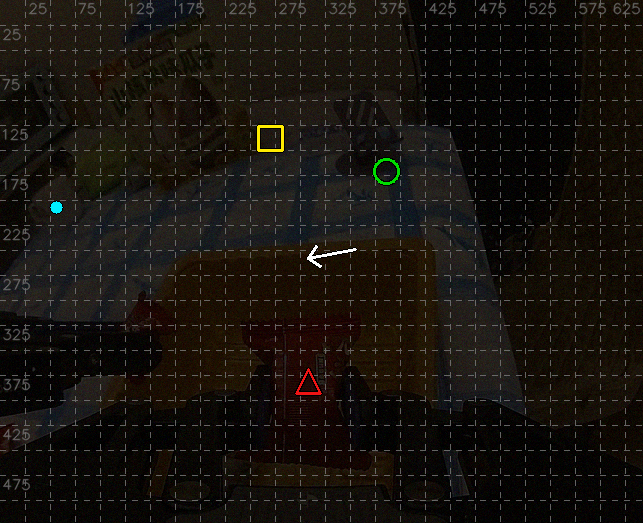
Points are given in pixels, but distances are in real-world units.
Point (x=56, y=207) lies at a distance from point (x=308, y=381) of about 712mm.
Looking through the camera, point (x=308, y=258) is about 306mm away.
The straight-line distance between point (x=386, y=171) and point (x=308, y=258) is 242mm.
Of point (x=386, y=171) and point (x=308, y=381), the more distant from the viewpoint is point (x=386, y=171).
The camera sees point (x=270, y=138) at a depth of 682mm.
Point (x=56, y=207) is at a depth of 627mm.
